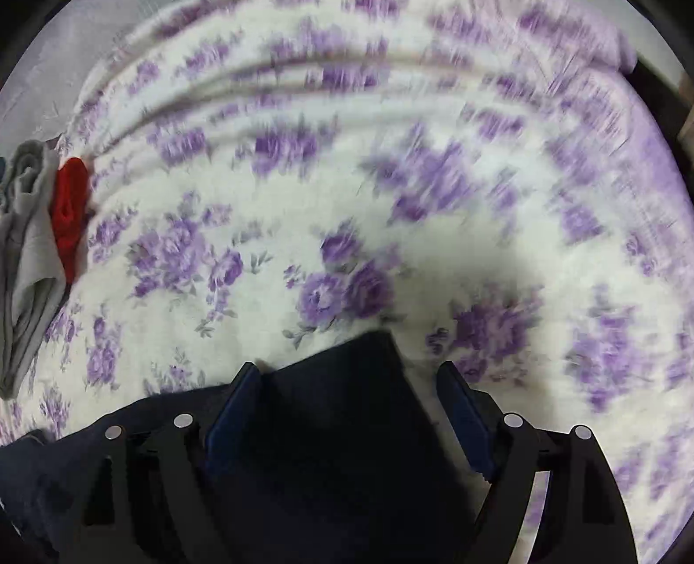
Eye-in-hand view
please estimate depth for the pant leg located at (348,391)
Answer: roughly 11 centimetres
Guess how far pixel (508,126) is from the lens.
Answer: roughly 15 centimetres
Which would the camera see as farther away: pixel (368,74) or pixel (247,450)?
Answer: pixel (368,74)
Distance, pixel (508,126) to the pant leg located at (348,391)?
Answer: roughly 21 centimetres
So how far away from us is pixel (356,104) in this picture?
Answer: roughly 15 centimetres
What is the depth value of pixel (356,106)?
Answer: roughly 15 centimetres
